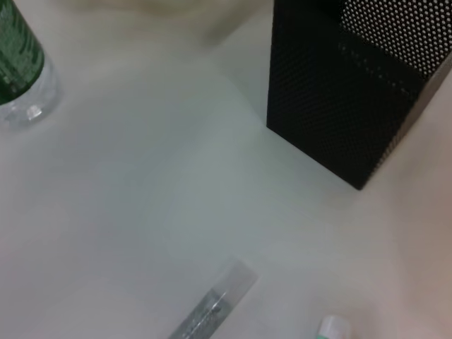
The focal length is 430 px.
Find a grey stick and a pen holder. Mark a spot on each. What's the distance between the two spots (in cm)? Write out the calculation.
Grey stick: at (212, 304), depth ≈ 22.8 cm
Pen holder: at (347, 106), depth ≈ 20.4 cm
Offset in the image plane ≈ 12.0 cm
Depth offset = 22.8 − 20.4 = 2.4 cm
Total distance = √(offset in the image plane² + depth offset²) = √(12.0² + 2.4²) = 12.2 cm
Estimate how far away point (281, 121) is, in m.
0.256
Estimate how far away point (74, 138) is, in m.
0.278
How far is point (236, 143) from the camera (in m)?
0.271
